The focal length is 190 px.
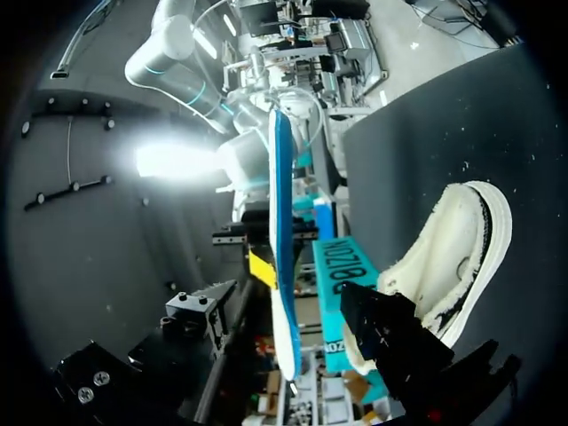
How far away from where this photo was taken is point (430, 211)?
203 mm

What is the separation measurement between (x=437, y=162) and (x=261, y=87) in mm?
1712

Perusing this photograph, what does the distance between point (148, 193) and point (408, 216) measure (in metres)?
3.083

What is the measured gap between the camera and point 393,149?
28.3 cm

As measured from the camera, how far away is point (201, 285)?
3391mm

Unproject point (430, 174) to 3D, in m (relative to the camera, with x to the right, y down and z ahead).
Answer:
(0.185, -0.057, 0.190)

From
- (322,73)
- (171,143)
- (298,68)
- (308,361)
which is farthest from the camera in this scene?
(298,68)

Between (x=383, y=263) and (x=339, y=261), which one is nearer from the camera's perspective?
(x=383, y=263)

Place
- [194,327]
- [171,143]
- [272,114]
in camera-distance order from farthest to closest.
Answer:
1. [171,143]
2. [272,114]
3. [194,327]

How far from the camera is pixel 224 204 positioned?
4887 mm

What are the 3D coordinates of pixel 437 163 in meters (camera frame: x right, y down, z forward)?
(0.182, -0.067, 0.170)

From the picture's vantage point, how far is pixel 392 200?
12.83 inches

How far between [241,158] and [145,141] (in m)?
2.789

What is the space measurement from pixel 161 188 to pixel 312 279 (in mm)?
3698

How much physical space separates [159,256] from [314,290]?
3.385 metres

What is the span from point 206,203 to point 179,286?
1968mm

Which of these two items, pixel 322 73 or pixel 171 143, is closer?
pixel 322 73

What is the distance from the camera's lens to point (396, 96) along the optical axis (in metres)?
1.162

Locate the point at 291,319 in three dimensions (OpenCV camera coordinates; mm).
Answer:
(1, 73, 121)

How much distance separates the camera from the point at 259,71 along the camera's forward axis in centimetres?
129.7

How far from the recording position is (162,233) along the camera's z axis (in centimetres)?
253.5

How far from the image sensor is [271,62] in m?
1.542

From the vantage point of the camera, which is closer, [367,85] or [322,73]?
[367,85]
